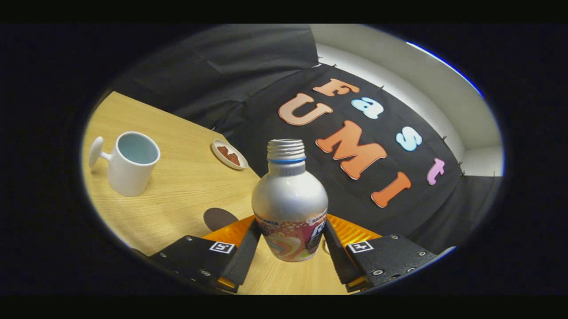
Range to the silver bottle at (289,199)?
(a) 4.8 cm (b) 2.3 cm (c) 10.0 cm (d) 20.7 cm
c
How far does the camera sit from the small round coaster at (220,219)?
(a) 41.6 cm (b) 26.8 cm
b
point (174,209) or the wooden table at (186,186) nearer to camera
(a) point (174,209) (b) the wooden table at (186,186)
a
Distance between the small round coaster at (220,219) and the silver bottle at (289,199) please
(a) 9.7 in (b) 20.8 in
a
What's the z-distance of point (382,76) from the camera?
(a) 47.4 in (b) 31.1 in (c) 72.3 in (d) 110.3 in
b
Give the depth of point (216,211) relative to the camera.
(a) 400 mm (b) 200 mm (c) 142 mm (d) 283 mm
d
